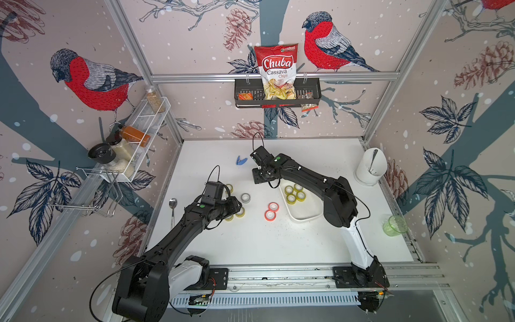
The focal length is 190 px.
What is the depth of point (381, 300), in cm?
68.4
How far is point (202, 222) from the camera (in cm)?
57.2
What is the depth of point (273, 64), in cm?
81.4
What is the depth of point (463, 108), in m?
0.659
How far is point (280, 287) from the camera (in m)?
0.735
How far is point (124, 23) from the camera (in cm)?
75.5
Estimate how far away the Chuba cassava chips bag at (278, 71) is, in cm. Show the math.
Opposite edges: (259, 71), (296, 71)
Physical size ≈ 16.1 cm
Size in pixels = 296 − 259 = 37 px
Depth = focal length × physical size / size in pixels = 190 × 16.1 / 37 = 82.7 cm
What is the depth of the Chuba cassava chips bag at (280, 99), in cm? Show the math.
Opposite edges: (265, 99), (295, 99)
Physical size ≈ 13.6 cm
Size in pixels = 295 − 265 = 30 px
Depth = focal length × physical size / size in pixels = 190 × 13.6 / 30 = 86.1 cm
